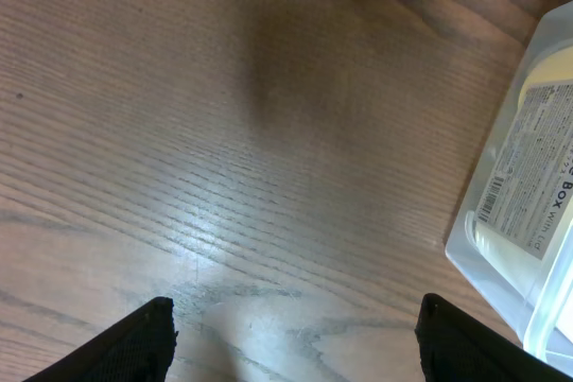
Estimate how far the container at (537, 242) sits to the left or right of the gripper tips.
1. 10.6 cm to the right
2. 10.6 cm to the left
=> 1.
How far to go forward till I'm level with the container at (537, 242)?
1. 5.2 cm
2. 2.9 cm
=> 1.
